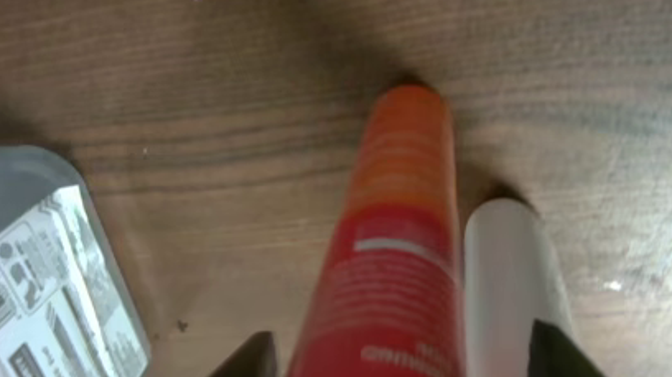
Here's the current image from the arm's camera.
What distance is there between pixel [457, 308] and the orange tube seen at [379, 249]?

1.7 centimetres.

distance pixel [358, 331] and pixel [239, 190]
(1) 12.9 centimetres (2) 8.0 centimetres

(1)

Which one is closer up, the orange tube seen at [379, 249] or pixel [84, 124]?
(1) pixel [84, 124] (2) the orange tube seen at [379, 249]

(2)

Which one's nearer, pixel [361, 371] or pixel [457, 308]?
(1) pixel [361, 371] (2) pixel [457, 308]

(1)

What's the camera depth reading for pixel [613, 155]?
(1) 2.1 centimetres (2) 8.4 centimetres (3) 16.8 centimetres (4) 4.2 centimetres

(3)

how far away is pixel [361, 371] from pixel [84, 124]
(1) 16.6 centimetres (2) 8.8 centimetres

(1)

